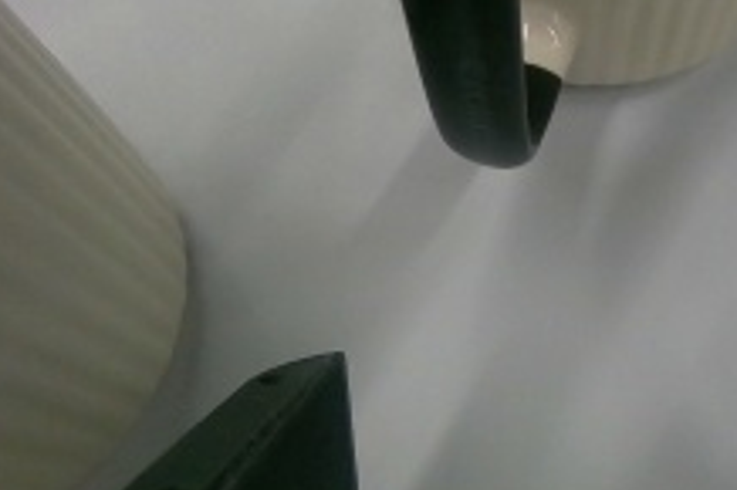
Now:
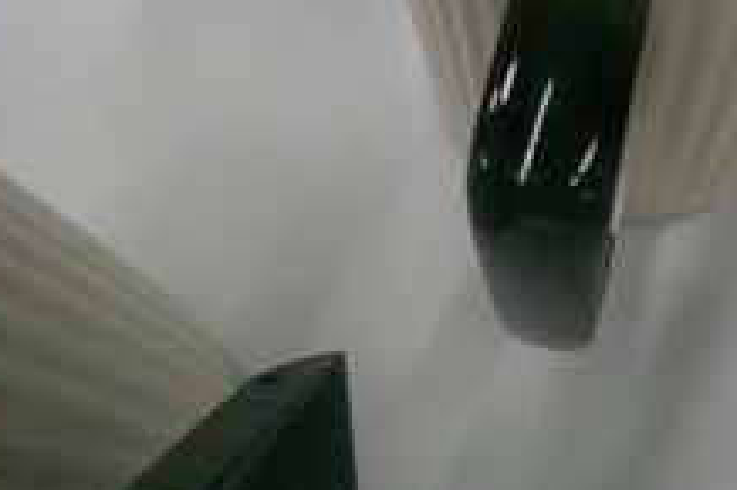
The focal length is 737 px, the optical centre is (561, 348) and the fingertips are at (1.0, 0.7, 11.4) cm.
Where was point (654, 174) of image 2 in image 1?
[600, 36]
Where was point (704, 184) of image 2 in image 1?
[652, 55]
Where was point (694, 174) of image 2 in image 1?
[640, 41]
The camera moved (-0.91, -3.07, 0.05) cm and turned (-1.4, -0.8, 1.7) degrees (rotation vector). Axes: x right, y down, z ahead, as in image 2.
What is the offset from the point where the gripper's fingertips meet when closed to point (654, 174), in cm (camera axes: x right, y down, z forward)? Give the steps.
In image 1: (600, 36)
Lens distortion: small
Without the rotation = (600, 36) rotated by (1.4, 0.8, -1.7) degrees = (601, 13)
Disparity in y = 13 - 174 = -161 px
Pixels from centre = 13 - 348 = -335 px
Depth = (focal length * move down - pixels from centre * move ahead) / disparity = (737 * (-3.07) - (-335) * 0.05) / (-161) = (-2262.59 - (-16.75)) / (-161) = -2245.84 / (-161) = 13.9 cm
Right of the camera = (x - centre x) * depth / focal length = (654 - 561) * 13.9 / 737 = 1.8 cm
Down from the camera = (y - centre y) * depth / focal length = (174 - 348) * 13.9 / 737 = -3.3 cm
From the fingertips = (right, down, depth) - fingertips = (1.8, -3.3, 13.9) - (1.0, 0.7, 11.4) = (0.8, -4.0, 2.5) cm
Would closing now pinch that exact spot? no
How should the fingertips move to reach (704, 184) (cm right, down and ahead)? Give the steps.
In image 1: (652, 55)
Lens distortion: small
Without the rotation = (652, 55) rotated by (1.4, 0.8, -1.7) degrees = (654, 31)
Disparity in y = 31 - 184 = -153 px
Pixels from centre = 31 - 348 = -317 px
Depth = (focal length * move down - pixels from centre * move ahead) / disparity = (737 * (-3.07) - (-317) * 0.05) / (-153) = (-2262.59 - (-15.85)) / (-153) = -2246.74 / (-153) = 14.7 cm
Right of the camera = (x - centre x) * depth / focal length = (704 - 561) * 14.7 / 737 = 2.9 cm
Down from the camera = (y - centre y) * depth / focal length = (184 - 348) * 14.7 / 737 = -3.3 cm
From the fingertips = (right, down, depth) - fingertips = (2.9, -3.3, 14.7) - (1.0, 0.7, 11.4) = (1.9, -4.0, 3.3) cm
Would closing now pinch that exact spot? no
